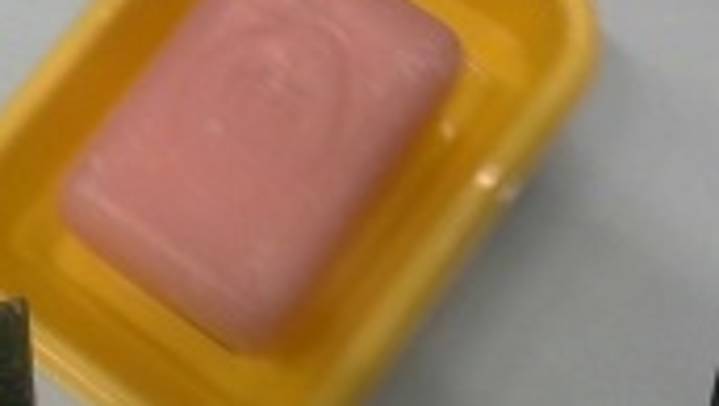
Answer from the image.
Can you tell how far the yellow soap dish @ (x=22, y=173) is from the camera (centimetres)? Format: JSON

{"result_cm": 18.7}

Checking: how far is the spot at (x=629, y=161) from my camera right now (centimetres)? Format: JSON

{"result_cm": 22.3}

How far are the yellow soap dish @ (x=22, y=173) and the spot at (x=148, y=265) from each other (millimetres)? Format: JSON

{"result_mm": 38}

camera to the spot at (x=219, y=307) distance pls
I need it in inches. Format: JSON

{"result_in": 6.7}

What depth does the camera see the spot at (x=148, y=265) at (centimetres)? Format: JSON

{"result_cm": 17.1}

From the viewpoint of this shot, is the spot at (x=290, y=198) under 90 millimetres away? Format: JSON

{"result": false}

